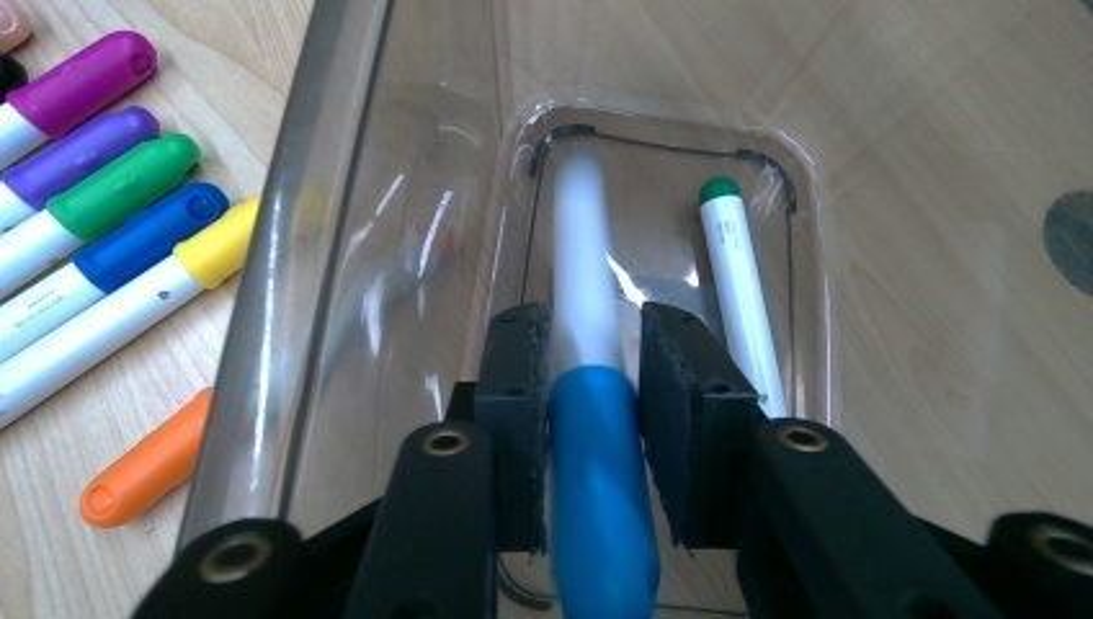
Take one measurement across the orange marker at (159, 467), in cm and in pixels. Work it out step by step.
Physical span ≈ 1.6 cm
Endpoints: (140, 444), (174, 486)
Span in the image = sqrt((174 - 140)^2 + (486 - 444)^2) = 54 px
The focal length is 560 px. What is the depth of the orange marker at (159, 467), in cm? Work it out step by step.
Distance = focal length * physical span / span in the image = 560 * 1.6 / 54 = 16.6 cm
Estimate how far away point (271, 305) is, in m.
0.06
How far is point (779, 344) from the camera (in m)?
0.20
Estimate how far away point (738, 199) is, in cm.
19.9
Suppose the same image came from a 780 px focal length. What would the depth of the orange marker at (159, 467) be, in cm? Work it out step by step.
Distance = focal length * physical span / span in the image = 780 * 1.6 / 54 = 23.1 cm
